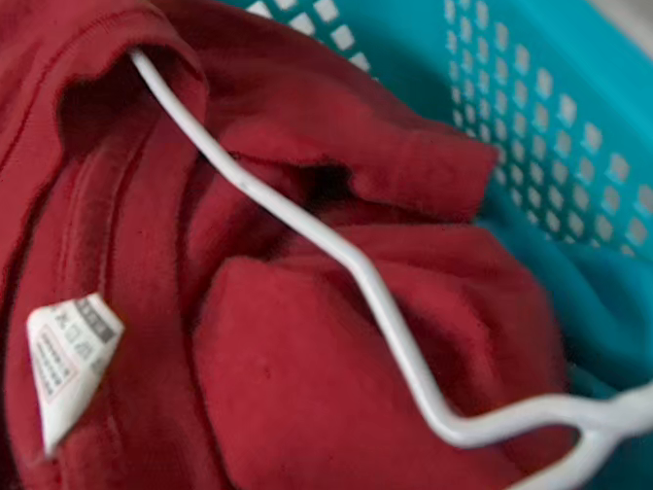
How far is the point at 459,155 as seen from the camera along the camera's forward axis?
0.17m

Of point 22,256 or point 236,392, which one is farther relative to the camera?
point 22,256

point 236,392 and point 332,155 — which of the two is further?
point 332,155

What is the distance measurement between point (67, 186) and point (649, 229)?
0.14 metres

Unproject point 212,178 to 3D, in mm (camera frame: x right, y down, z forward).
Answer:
(-27, -15, 155)

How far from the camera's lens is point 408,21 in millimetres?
243

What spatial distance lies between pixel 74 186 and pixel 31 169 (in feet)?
0.04

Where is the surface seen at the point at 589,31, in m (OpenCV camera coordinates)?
(0.065, -0.049, 0.159)

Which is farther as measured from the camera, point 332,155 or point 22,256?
point 332,155

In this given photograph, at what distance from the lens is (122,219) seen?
0.478 feet

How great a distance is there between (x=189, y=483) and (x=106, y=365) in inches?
1.03

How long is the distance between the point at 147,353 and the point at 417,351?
0.05 meters

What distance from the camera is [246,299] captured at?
0.13 m

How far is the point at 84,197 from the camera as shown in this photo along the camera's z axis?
145 millimetres

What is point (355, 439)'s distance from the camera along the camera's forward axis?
11.4cm

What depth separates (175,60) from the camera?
161 millimetres

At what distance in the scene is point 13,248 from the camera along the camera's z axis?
0.474 feet

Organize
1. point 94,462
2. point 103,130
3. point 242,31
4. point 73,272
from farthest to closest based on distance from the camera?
point 242,31, point 103,130, point 73,272, point 94,462

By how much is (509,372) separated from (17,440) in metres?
0.09

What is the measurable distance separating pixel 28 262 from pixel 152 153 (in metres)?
0.04

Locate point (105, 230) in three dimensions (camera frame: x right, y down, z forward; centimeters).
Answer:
(-4.8, -0.3, 14.3)

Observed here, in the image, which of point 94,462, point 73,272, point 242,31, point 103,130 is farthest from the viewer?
point 242,31

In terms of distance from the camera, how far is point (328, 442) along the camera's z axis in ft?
0.38
